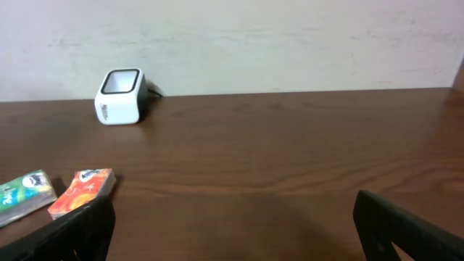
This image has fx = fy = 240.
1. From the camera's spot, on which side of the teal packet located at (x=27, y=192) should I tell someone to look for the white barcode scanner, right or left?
right
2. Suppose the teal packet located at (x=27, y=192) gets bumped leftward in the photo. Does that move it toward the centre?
no
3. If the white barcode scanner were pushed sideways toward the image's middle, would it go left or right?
right
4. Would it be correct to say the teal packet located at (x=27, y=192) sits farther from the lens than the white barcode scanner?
no
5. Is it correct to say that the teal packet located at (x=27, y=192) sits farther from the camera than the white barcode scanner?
no
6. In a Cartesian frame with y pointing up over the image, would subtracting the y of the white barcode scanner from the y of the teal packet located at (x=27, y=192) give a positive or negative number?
negative
